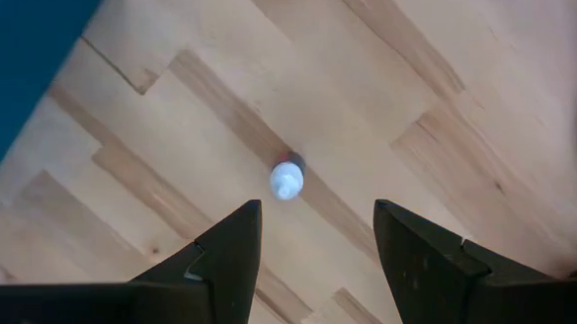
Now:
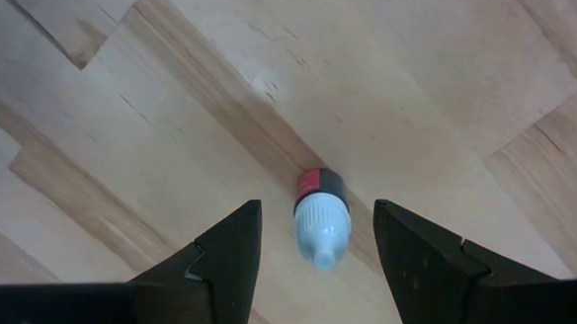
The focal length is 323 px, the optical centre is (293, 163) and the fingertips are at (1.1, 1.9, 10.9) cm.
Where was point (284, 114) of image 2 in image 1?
[265, 119]
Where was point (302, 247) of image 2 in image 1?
[271, 189]
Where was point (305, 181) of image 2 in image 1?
[278, 159]
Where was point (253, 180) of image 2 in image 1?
[246, 160]
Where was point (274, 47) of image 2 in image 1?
[258, 81]
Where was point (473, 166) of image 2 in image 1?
[383, 149]
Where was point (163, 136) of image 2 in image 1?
[192, 136]
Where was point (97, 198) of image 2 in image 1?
[148, 176]
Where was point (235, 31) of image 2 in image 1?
[235, 71]
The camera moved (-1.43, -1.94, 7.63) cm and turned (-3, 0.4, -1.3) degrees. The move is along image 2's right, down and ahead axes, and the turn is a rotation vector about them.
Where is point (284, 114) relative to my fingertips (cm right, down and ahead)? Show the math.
In image 1: (265, 119)
Lens distortion: small
With the camera's turn undone = (265, 119) rotated by (3, -0.4, 1.3) degrees = (264, 101)
Parallax in x = 264 - 284 = -20 px
Pixels from centre = 264 - 293 = -29 px
Depth = (focal length · move right - pixels from centre · move ahead) / parallax = (323 · (-1.43) - (-29) · 7.63) / (-20) = (-461.89 - (-221.27)) / (-20) = -240.62 / (-20) = 12.0 cm
Right of the camera = (x - centre x) · depth / focal length = (284 - 293) · 12.0 / 323 = -0.3 cm
Down from the camera = (y - centre y) · depth / focal length = (114 - 163) · 12.0 / 323 = -1.8 cm
From the fingertips = (right, down, depth) - fingertips = (-0.3, -1.8, 12.0) - (1.1, 1.9, 10.9) = (-1.4, -3.7, 1.1) cm
If I closed now, would that point be between the fingertips? no
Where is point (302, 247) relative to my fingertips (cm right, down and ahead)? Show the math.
In image 1: (271, 189)
Lens distortion: small
With the camera's turn undone = (271, 189) rotated by (3, -0.4, 1.3) degrees = (268, 172)
Parallax in y = 172 - 247 = -75 px
Pixels from centre = 172 - 163 = 9 px
Depth = (focal length · move down - pixels from centre · move ahead) / parallax = (323 · (-1.94) - 9 · 7.63) / (-75) = (-626.62 - 68.67) / (-75) = -695.29 / (-75) = 9.3 cm
Right of the camera = (x - centre x) · depth / focal length = (302 - 293) · 9.3 / 323 = 0.3 cm
Down from the camera = (y - centre y) · depth / focal length = (247 - 163) · 9.3 / 323 = 2.4 cm
From the fingertips = (right, down, depth) - fingertips = (0.3, 2.4, 9.3) - (1.1, 1.9, 10.9) = (-0.8, 0.5, -1.6) cm
If I closed now, would that point be between the fingertips? yes
